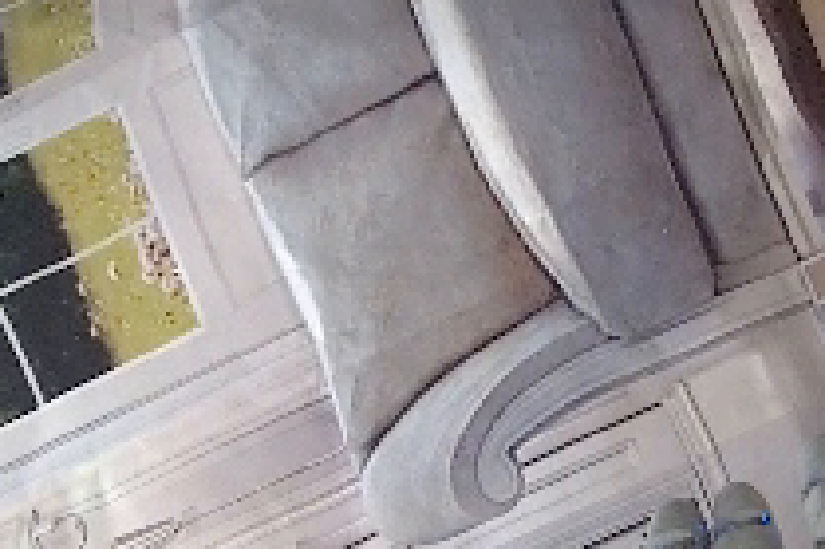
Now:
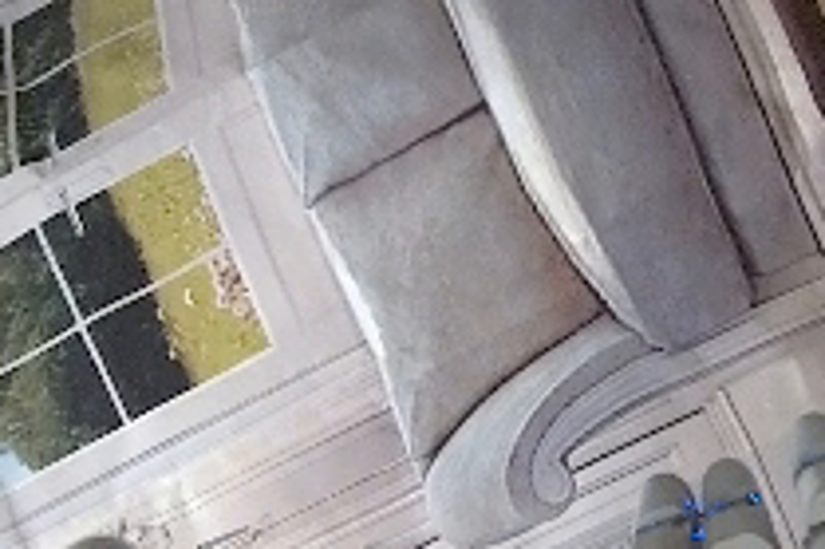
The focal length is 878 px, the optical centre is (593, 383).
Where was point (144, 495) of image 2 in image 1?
[58, 484]
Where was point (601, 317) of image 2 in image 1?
[556, 303]
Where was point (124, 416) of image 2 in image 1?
[39, 397]
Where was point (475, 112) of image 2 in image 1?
[427, 82]
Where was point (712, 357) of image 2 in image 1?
[671, 348]
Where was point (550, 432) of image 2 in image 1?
[498, 424]
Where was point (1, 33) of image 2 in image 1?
out of view
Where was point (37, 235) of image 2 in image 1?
out of view
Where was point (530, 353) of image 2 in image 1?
[479, 340]
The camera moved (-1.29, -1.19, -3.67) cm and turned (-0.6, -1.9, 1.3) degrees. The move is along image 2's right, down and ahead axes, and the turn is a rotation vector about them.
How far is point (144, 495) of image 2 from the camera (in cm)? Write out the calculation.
Same point in image 1: (58, 484)
Lens distortion: small, but non-square pixels can throw off triangulation
Depth by eye ≈ 67.4 cm
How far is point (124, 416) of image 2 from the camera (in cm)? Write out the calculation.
Same point in image 1: (39, 397)
Lens distortion: small
Corrected for the turn = (39, 397) rotated by (0.6, 1.9, -1.3) degrees = (79, 400)
Shift in x = 79 − 124 = -45 px
Pixels from centre = 79 − 593 = -514 px
Depth = (focal length × move right − pixels from centre × move ahead) ÷ shift = (878 × (-1.29) − (-514) × (-3.67)) ÷ (-45) = (-1132.62 − 1886.38) ÷ (-45) = -3019 ÷ (-45) = 67.1 cm
